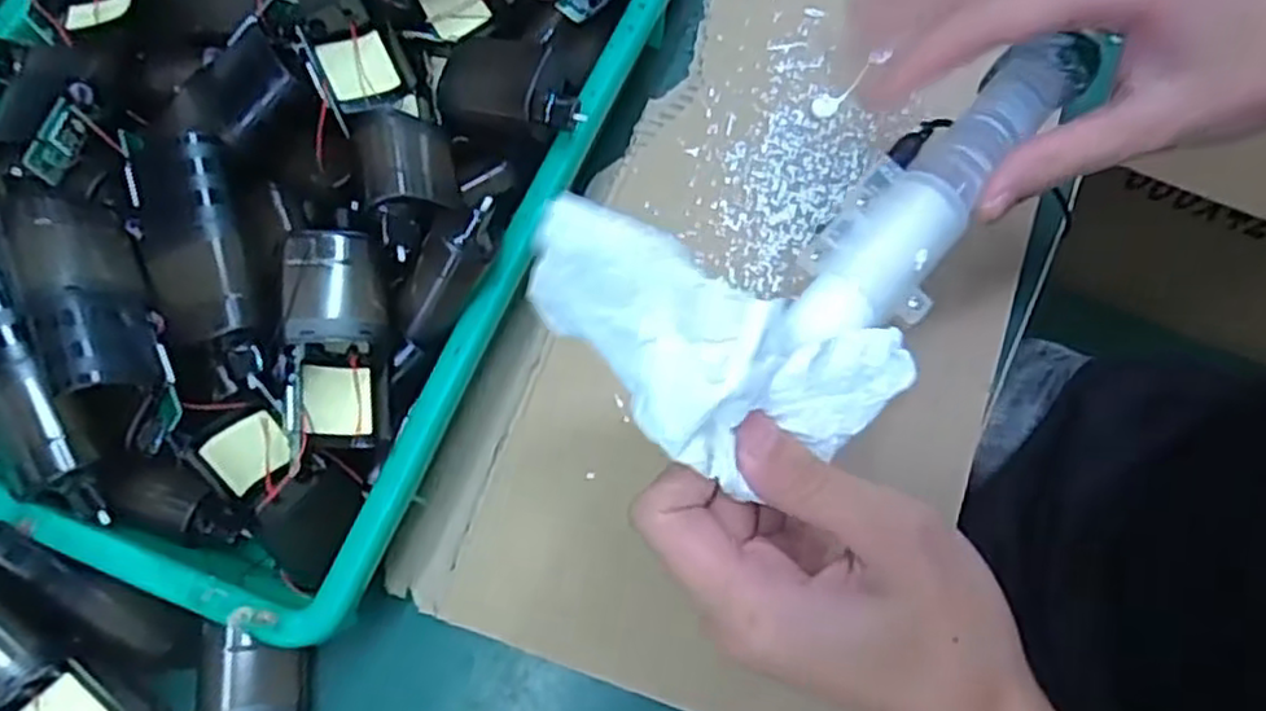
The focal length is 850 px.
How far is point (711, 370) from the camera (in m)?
0.210
